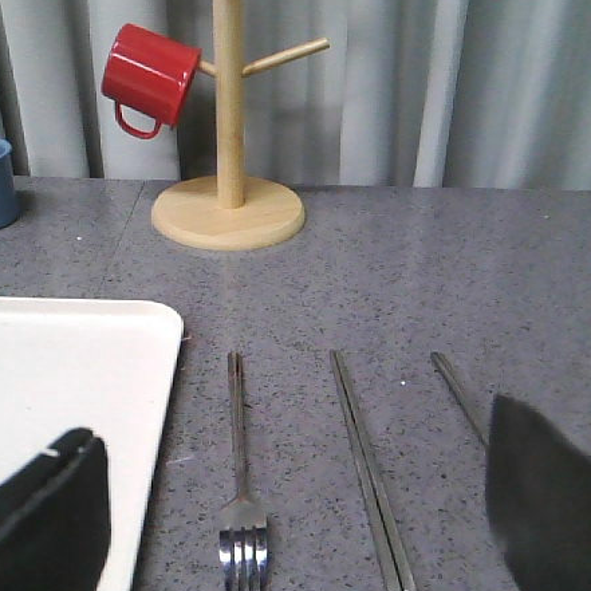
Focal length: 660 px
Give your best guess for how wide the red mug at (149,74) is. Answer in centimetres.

6.8 centimetres

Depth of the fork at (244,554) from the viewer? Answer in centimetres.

32.8 centimetres

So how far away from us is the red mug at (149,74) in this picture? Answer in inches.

21.9 inches

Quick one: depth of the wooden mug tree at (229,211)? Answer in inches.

24.8 inches

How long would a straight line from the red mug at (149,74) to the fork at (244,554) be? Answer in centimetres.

39.7 centimetres

